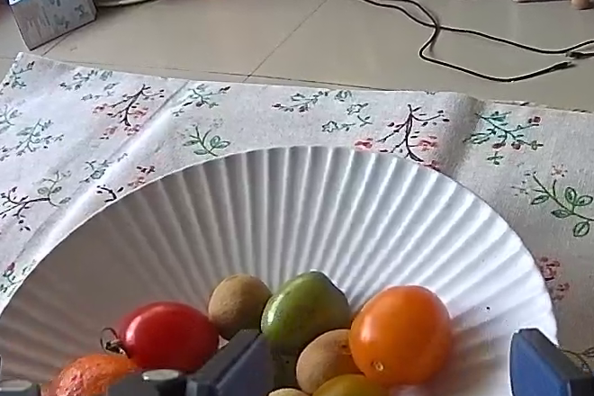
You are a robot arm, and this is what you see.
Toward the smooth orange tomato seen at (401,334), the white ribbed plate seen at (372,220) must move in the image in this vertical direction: down.
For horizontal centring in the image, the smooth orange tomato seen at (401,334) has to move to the left.
